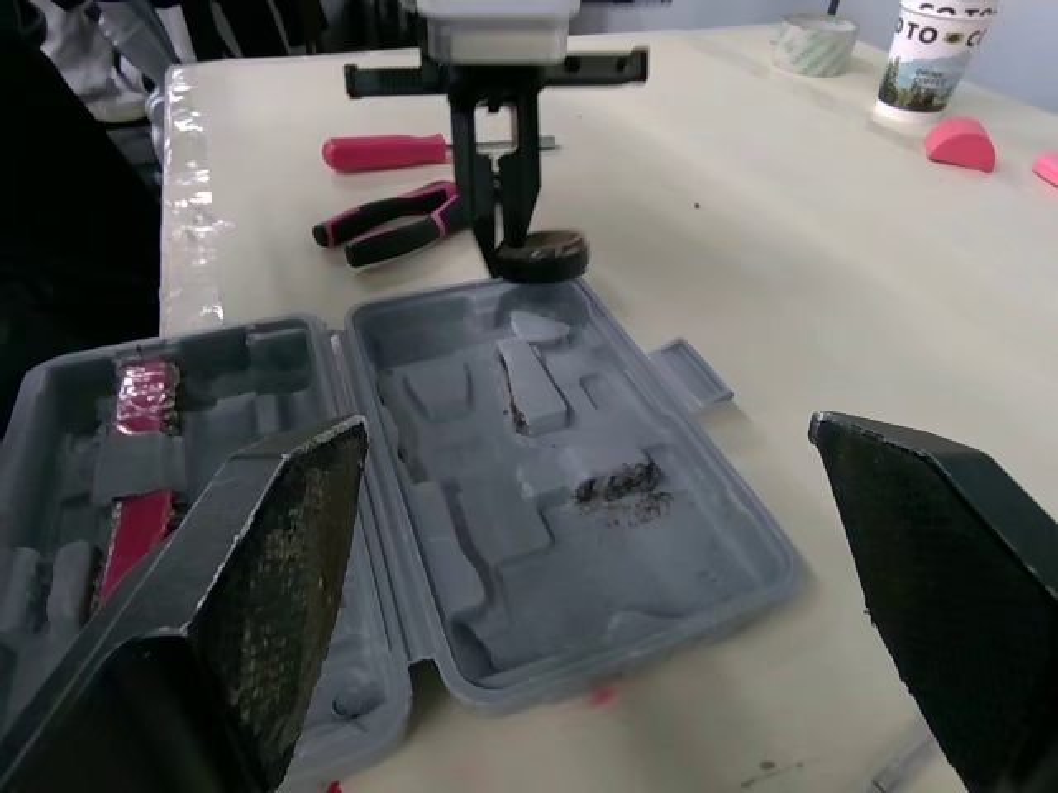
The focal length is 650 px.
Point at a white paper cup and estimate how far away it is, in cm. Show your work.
Location: (948, 58)
Edges: (890, 53), (963, 73)
Apparent size = sqrt((963 - 890)^2 + (73 - 53)^2) = 76 px
Real size ≈ 5.8 cm
Depth = focal length * real size / apparent size = 650 * 5.8 / 76 = 49.6 cm
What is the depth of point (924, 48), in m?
0.508
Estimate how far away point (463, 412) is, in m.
0.273
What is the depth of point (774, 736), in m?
0.180
